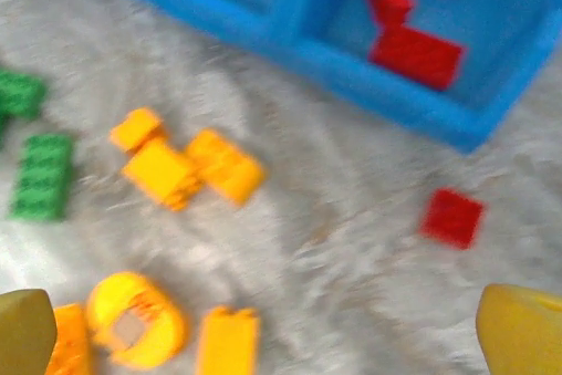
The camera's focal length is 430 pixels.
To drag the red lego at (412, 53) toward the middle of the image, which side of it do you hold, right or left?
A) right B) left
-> B)
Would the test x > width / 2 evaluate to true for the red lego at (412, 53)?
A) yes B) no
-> A)
